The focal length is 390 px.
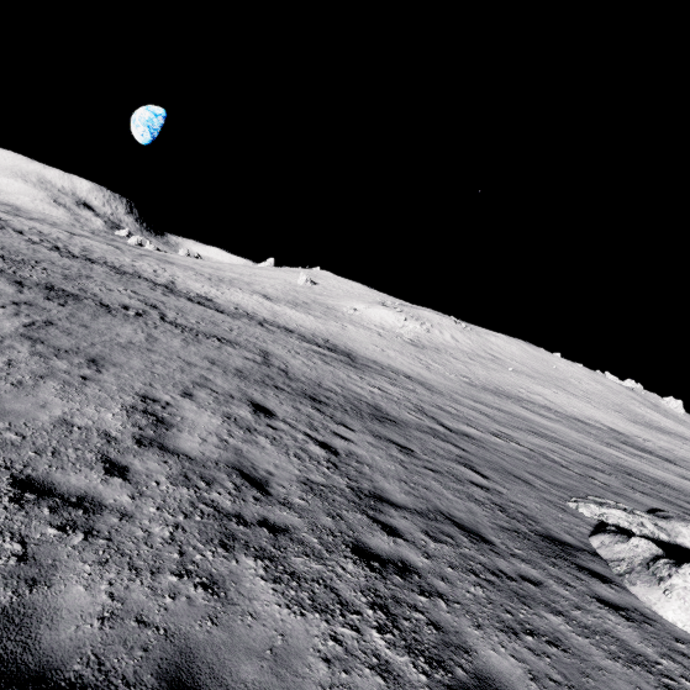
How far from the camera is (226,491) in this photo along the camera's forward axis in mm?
5785

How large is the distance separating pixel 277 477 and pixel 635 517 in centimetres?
1021

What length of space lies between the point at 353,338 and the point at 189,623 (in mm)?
37705

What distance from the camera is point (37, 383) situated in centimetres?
745

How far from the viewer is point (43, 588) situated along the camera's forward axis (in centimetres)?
325

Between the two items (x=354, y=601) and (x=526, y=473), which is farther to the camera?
(x=526, y=473)

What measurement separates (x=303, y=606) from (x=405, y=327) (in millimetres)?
51391

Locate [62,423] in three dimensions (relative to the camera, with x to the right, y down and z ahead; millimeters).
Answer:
(-4481, 1267, 6272)

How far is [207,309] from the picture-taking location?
2829cm

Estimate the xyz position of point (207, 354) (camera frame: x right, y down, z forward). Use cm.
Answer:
(-502, 39, 1453)

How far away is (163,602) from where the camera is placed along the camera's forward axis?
3.48 metres

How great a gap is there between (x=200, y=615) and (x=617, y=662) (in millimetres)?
4948

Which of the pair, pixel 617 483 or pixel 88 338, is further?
pixel 617 483

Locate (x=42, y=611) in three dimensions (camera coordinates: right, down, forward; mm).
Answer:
(-2357, 2085, 3047)

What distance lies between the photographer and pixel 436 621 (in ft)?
14.3

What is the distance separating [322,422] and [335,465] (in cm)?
282

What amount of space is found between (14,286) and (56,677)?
1652 centimetres

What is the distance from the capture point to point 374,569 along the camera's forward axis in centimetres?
499

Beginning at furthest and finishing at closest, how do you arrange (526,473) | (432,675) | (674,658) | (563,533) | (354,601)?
(526,473) → (563,533) → (674,658) → (354,601) → (432,675)

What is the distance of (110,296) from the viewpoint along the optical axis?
19.7 meters

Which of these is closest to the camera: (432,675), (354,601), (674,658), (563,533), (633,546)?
(432,675)

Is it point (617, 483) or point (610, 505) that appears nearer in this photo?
point (610, 505)

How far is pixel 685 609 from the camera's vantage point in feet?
20.1
